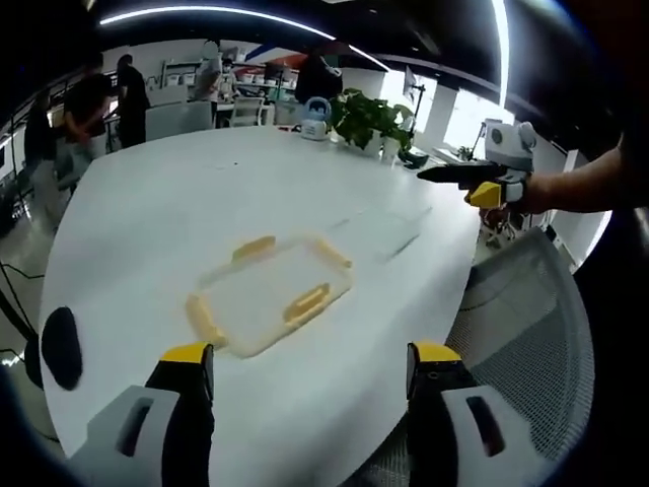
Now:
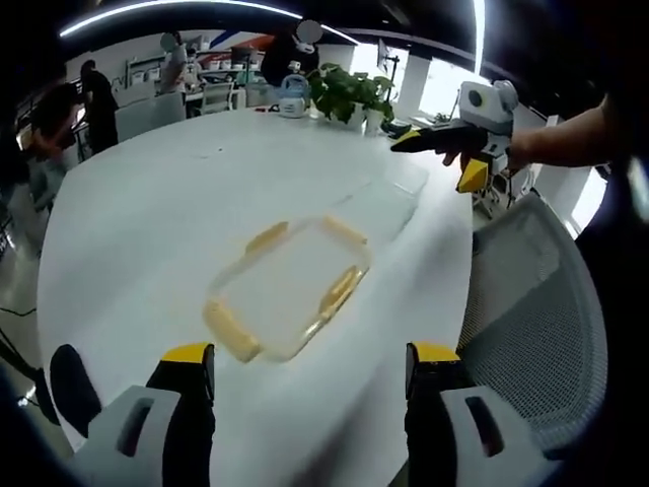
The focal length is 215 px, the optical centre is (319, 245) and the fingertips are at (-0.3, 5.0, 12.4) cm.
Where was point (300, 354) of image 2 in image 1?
[263, 354]
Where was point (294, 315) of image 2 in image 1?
[265, 320]
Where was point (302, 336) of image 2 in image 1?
[268, 339]
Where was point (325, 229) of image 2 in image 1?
[314, 250]
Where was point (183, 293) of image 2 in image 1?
[172, 285]
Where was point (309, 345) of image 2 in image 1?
[273, 348]
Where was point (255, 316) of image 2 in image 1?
[229, 314]
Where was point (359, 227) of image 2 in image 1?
[346, 251]
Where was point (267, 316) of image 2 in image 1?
[240, 316]
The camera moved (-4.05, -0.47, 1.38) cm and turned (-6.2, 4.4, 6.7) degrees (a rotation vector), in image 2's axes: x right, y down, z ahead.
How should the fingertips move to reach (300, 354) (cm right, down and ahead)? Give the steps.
In image 1: (263, 354)
Lens distortion: too large to triangulate
Depth by eye ≈ 16.6 cm
Right of the camera ≈ -1.6 cm
Down from the camera ≈ 9.3 cm
Offset = (right, down, depth) − fingertips = (-1.6, 9.3, 16.6) − (-0.3, 5.0, 12.4) = (-1.3, 4.3, 4.2) cm
Between the fingers? no
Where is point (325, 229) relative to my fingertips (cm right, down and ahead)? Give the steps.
In image 1: (314, 250)
Lens distortion: small
Corrected for the turn = (314, 250) rotated by (6.2, -4.4, -6.7) degrees = (297, 228)
Shift in x = 297 − 325 = -28 px
Pixels from centre = 297 − 319 = -22 px
Depth = (focal length × move right − pixels from centre × move ahead) ÷ shift = (215 × (-4.05) − (-22) × 1.38) ÷ (-28) = (-870.75 − (-30.36)) ÷ (-28) = -840.39 ÷ (-28) = 30.0 cm
Right of the camera = (x − centre x) × depth ÷ focal length = (325 − 319) × 30.0 ÷ 215 = 0.8 cm
Down from the camera = (y − centre y) × depth ÷ focal length = (229 − 245) × 30.0 ÷ 215 = -2.2 cm
Offset = (right, down, depth) − fingertips = (0.8, -2.2, 30.0) − (-0.3, 5.0, 12.4) = (1.1, -7.2, 17.6) cm
Between the fingers? no
